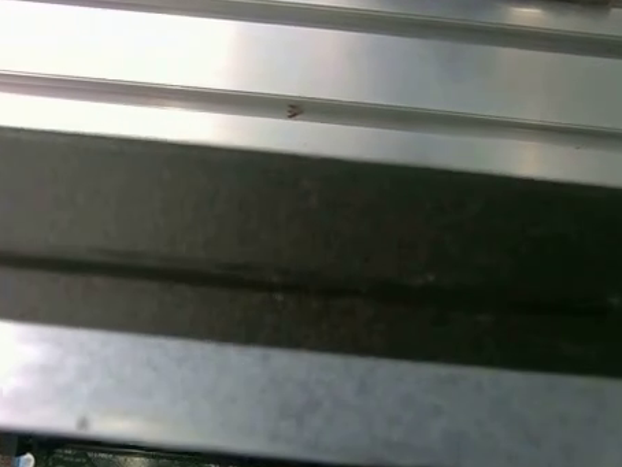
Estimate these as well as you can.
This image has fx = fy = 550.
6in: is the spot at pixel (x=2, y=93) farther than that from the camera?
yep
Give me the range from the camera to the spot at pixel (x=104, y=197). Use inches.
The camera is 1.3in from the spot at pixel (x=104, y=197).
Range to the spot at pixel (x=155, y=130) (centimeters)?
That's 21.8cm.
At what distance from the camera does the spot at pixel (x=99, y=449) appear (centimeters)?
Roughly 17.3cm.
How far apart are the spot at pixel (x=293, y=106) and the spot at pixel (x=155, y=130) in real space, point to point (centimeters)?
Somewhere around 5.6cm.
